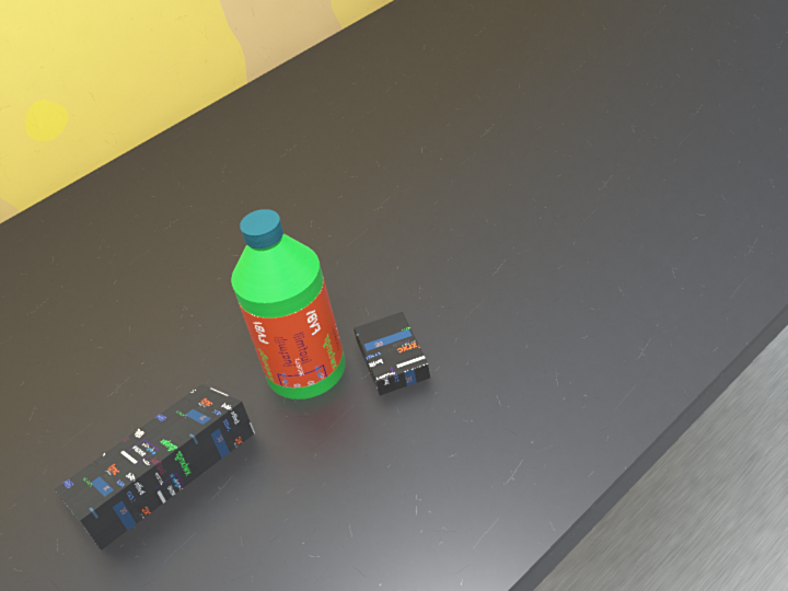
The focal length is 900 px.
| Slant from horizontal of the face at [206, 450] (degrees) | 90 degrees |
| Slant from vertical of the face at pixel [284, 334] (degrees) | 0 degrees |
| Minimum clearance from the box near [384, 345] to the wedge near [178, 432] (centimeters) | 10.6 centimeters |
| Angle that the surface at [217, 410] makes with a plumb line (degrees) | 63 degrees |
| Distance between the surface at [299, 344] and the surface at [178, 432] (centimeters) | 11.7 centimeters |
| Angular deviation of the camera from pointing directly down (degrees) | 47 degrees |
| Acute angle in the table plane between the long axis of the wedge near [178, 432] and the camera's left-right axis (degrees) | 42 degrees |
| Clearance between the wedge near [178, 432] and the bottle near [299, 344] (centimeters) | 3.8 centimeters |
